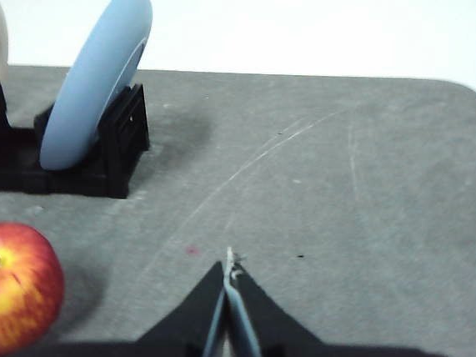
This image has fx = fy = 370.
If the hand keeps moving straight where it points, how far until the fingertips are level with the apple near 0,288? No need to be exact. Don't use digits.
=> fifty-one millimetres
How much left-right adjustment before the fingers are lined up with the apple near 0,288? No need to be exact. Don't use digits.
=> left one hundred eighteen millimetres
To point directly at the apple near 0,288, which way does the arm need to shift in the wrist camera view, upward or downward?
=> down
